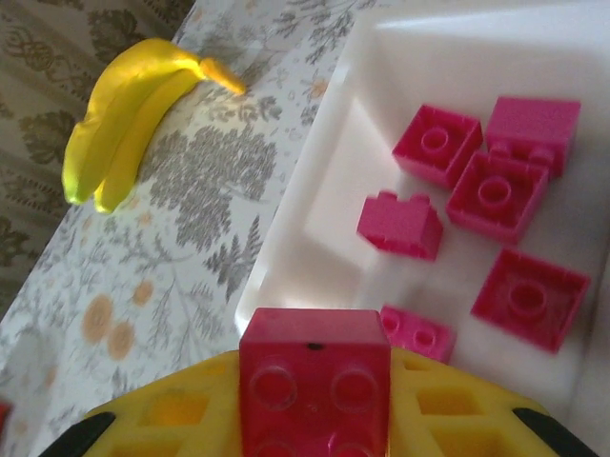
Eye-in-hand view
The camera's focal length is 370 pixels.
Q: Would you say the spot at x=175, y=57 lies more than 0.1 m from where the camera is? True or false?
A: true
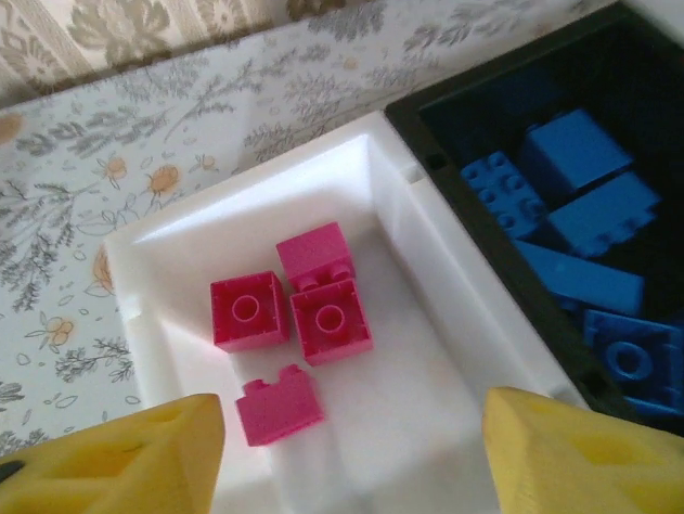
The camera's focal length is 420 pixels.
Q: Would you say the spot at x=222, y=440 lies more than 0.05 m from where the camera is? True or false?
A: true
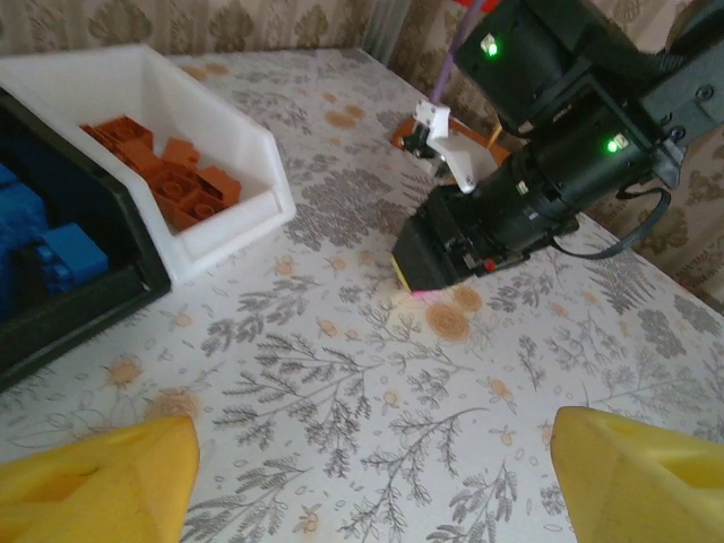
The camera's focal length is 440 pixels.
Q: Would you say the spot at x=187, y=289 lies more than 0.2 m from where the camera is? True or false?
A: true
